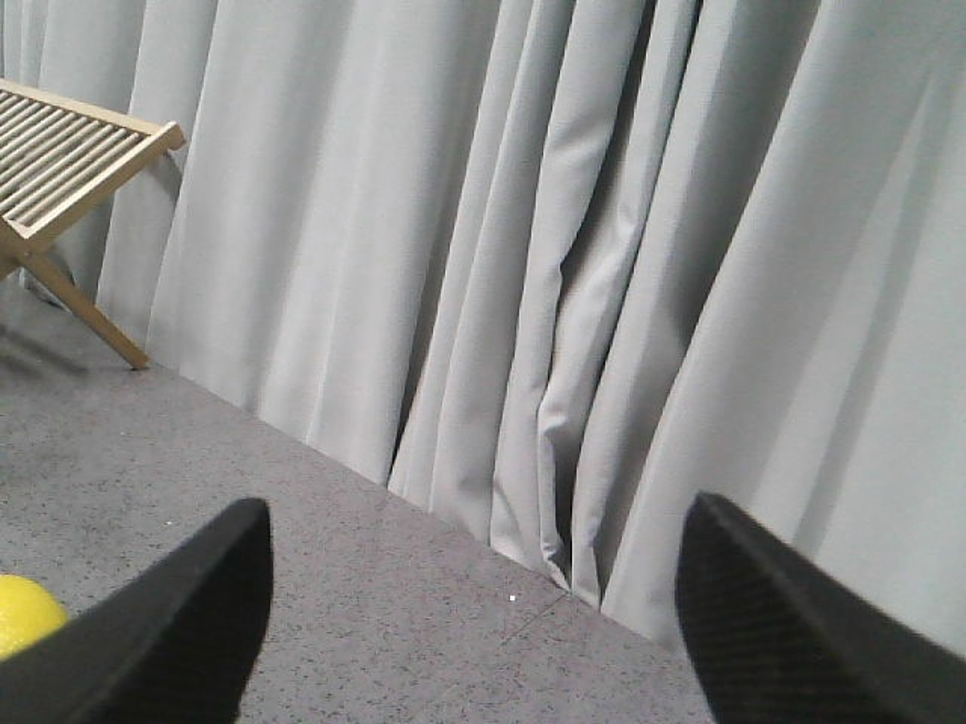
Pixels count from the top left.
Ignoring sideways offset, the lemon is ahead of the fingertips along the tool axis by 17 cm.
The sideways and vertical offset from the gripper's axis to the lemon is 20 cm left and 15 cm down.
